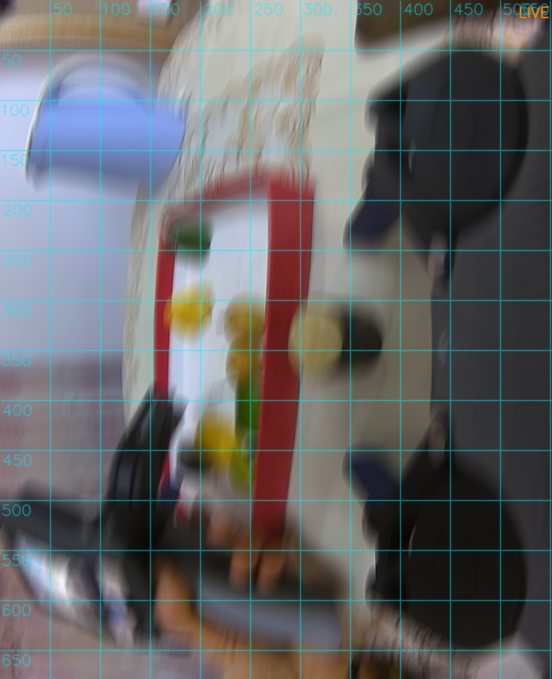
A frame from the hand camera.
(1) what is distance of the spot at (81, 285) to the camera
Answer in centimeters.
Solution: 105.1 centimetres, roughly.
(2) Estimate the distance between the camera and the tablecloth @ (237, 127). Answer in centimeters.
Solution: I'd say 24.6 centimetres.
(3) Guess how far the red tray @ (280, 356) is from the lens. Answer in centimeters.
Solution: It's roughly 17.7 centimetres from the lens.
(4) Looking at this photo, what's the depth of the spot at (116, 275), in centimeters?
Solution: 111.4 centimetres.
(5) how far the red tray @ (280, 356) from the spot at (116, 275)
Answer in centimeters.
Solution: My estimate is 114.9 centimetres.
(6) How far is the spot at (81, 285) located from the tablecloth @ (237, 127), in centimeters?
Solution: About 106.2 centimetres, straight-line.
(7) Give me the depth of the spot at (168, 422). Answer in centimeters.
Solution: Maybe 20.8 centimetres.
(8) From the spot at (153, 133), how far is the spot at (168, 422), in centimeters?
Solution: Close to 39.0 centimetres.
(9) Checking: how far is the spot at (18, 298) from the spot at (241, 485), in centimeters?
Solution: Around 121.0 centimetres.
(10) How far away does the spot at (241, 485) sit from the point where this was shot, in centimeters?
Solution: Looks like 20.1 centimetres.
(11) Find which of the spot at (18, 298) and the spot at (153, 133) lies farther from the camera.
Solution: The spot at (18, 298), by depth.
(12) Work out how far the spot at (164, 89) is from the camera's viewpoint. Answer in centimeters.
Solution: It's roughly 48.2 centimetres from the lens.
